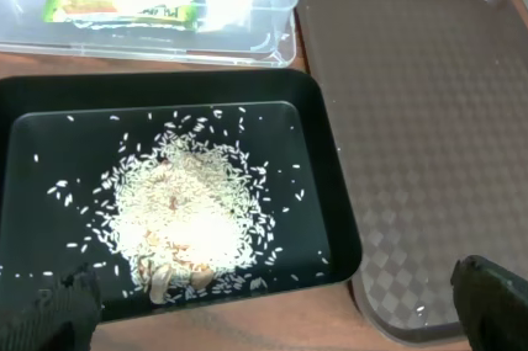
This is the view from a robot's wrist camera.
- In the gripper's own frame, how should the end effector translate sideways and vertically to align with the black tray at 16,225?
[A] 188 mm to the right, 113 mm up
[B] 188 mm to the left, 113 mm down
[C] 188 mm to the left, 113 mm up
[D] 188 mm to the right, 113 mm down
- B
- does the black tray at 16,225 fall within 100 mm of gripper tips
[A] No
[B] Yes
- A
